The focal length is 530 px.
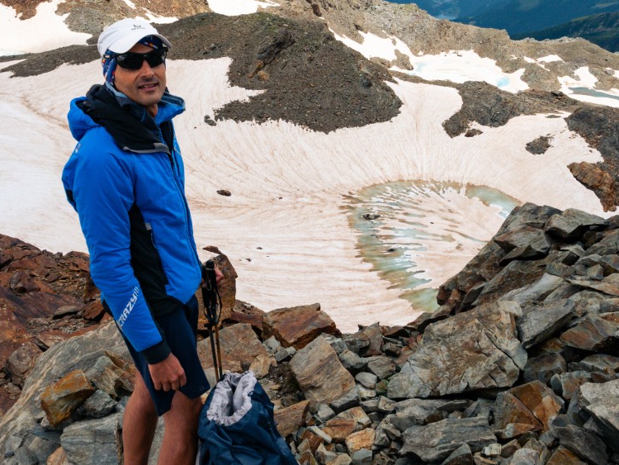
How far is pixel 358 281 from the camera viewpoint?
23.4 metres

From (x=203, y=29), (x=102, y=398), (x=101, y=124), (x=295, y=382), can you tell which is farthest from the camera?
(x=203, y=29)

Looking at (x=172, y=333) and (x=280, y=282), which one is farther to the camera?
(x=280, y=282)

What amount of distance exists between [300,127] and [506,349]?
101 ft

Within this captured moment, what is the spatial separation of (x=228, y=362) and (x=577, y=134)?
35.3m

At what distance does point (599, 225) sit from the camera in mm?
12112

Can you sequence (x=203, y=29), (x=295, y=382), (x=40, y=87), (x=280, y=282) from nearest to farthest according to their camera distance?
1. (x=295, y=382)
2. (x=280, y=282)
3. (x=40, y=87)
4. (x=203, y=29)

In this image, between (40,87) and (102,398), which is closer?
(102,398)

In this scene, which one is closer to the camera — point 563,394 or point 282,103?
point 563,394

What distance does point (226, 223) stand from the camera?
26845 mm

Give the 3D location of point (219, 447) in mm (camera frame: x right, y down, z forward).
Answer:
(-672, 1603, 4133)

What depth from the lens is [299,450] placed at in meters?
6.32

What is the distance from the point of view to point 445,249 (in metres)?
26.6

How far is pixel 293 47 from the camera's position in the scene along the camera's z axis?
42510 mm

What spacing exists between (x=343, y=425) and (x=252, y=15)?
44.6 metres

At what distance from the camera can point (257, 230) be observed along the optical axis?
26761 mm

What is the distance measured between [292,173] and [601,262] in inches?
962

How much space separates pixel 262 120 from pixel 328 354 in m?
30.4

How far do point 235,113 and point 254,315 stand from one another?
27544 millimetres

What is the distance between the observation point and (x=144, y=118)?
398cm

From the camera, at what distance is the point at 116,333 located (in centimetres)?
787

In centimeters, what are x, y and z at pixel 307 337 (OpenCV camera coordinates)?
(-3, 184, 962)

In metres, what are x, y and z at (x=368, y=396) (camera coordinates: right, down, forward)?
(0.80, 2.19, 7.34)
